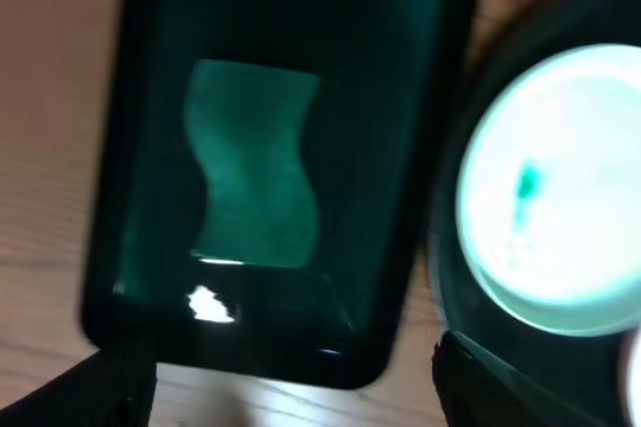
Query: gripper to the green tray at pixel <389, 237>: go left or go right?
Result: right
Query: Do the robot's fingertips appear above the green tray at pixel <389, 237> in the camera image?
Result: no
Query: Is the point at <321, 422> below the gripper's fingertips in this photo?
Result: yes
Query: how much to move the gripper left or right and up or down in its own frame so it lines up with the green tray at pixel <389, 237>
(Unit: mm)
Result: 64 mm to the right, 57 mm down
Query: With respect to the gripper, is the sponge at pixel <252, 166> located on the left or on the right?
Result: left
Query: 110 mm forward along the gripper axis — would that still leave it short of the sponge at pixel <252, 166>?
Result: yes
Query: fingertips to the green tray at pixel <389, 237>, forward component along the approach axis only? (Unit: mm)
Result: ~157 mm
